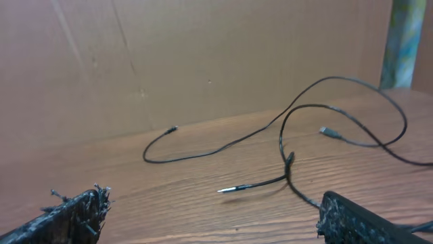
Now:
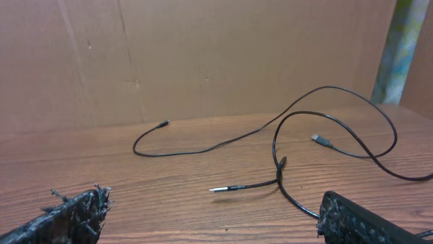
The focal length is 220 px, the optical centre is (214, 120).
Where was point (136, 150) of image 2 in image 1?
[146, 157]
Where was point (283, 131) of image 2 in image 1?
[290, 126]
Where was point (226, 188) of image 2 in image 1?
[234, 188]
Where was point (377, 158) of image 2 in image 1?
[388, 145]
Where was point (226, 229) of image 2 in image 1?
[237, 229]
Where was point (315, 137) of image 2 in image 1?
[323, 130]
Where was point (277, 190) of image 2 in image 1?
[285, 186]
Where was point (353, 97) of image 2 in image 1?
[361, 86]
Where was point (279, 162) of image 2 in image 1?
[287, 157]
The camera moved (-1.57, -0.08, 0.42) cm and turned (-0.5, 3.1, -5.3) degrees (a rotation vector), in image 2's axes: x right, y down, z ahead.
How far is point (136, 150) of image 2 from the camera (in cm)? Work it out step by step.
Match in image 1: (146, 157)
Lens distortion: small
Without the rotation = (146, 157) rotated by (0.5, -3.1, 5.3) degrees = (130, 149)
Parallax in x = 130 - 136 = -6 px, too small to triangulate
Depth by eye ≈ 50.6 cm
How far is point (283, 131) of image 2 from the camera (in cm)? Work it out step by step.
Match in image 1: (290, 126)
Lens distortion: small
Without the rotation = (290, 126) rotated by (0.5, -3.1, 5.3) degrees = (276, 130)
Parallax in x = 276 - 283 = -7 px, too small to triangulate
Depth by eye ≈ 53.4 cm
